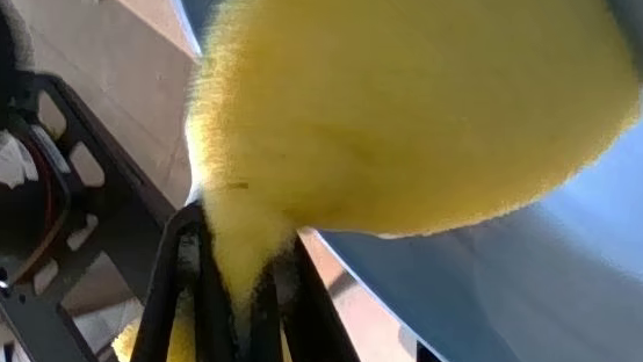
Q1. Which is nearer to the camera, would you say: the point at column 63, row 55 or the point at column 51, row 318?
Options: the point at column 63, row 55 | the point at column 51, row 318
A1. the point at column 51, row 318

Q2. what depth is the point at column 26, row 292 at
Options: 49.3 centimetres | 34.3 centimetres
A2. 49.3 centimetres

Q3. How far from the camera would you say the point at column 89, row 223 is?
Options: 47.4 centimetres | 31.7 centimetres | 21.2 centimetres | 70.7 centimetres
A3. 47.4 centimetres

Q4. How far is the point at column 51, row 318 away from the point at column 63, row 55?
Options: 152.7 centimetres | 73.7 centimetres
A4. 152.7 centimetres

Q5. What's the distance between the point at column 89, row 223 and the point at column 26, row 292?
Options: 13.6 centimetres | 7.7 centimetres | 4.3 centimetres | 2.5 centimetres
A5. 7.7 centimetres

